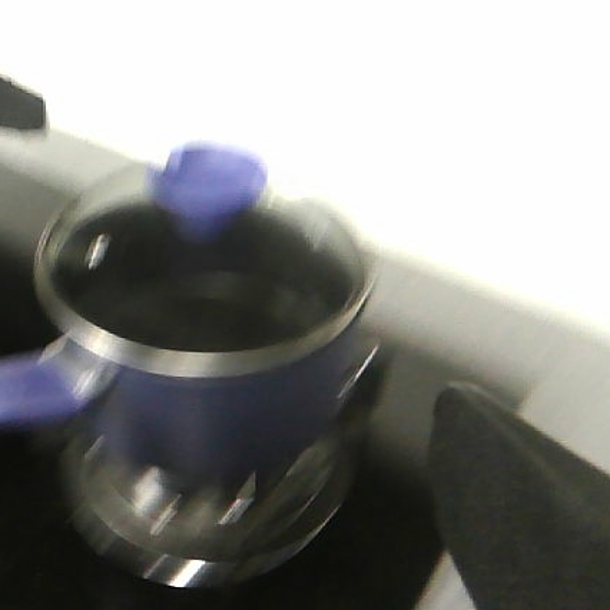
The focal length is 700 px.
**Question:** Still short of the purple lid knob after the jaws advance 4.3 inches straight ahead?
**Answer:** Yes.

